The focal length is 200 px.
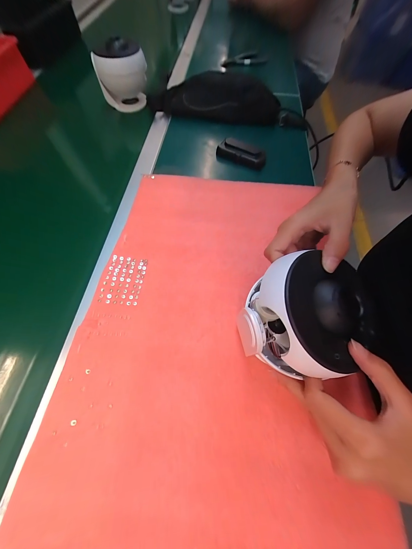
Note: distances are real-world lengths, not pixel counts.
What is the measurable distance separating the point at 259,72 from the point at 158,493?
987 millimetres

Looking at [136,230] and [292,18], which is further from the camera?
[292,18]

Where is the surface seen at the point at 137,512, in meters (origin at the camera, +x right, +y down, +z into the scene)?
(-0.069, 0.239, 0.200)

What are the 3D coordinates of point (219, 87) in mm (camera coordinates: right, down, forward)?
(32, -456, 486)

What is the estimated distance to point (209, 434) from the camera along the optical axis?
0.748ft

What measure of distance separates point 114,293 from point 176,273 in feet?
0.32

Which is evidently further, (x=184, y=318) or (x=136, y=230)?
(x=136, y=230)

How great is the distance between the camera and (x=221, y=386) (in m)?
0.25

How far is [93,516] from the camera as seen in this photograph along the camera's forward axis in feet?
0.65

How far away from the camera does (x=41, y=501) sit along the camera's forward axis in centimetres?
20.2

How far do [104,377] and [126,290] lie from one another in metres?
0.12

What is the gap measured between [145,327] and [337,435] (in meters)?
0.23

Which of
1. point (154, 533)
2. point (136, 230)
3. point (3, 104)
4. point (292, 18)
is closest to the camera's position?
point (154, 533)

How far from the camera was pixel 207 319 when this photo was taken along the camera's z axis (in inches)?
11.21

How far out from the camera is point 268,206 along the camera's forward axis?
37.6 centimetres

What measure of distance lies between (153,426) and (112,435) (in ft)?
0.15

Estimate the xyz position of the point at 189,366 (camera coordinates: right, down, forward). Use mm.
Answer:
(-21, 119, 256)

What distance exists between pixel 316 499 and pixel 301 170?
62.7 centimetres

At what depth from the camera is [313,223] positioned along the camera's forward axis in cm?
19.6

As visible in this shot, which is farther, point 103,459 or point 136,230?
point 136,230

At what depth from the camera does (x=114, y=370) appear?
0.26 m

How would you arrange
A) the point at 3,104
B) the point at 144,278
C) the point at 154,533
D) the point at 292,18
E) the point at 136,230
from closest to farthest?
the point at 154,533, the point at 144,278, the point at 136,230, the point at 3,104, the point at 292,18

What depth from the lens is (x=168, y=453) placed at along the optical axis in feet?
0.72
